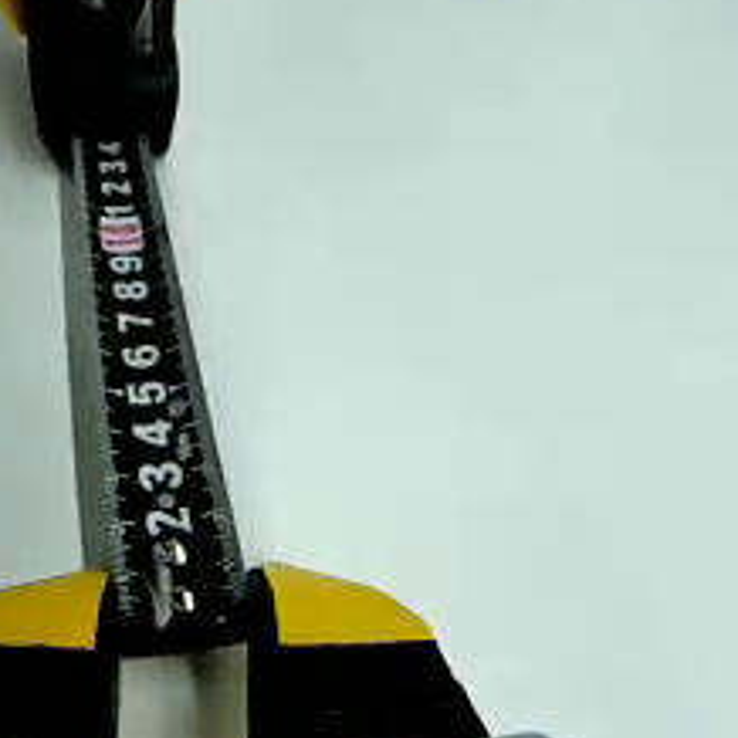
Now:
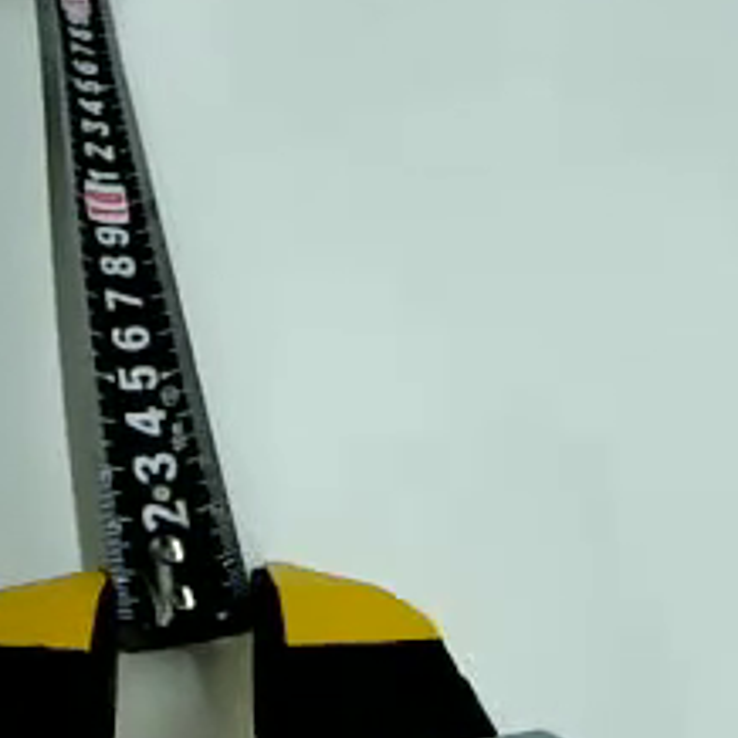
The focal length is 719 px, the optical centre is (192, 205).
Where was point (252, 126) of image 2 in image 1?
[351, 402]
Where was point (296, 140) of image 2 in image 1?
[407, 422]
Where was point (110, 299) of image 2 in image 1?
moved
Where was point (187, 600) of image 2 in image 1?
on the gripper
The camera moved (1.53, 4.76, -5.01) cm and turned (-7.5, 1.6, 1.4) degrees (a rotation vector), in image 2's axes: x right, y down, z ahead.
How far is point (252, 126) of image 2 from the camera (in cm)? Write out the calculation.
Same point in image 1: (351, 402)
Lens distortion: too large to triangulate
Depth by eye ≈ 21.7 cm
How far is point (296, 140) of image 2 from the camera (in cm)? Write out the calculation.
Same point in image 1: (407, 422)
Lens distortion: too large to triangulate
Depth by eye ≈ 21.2 cm
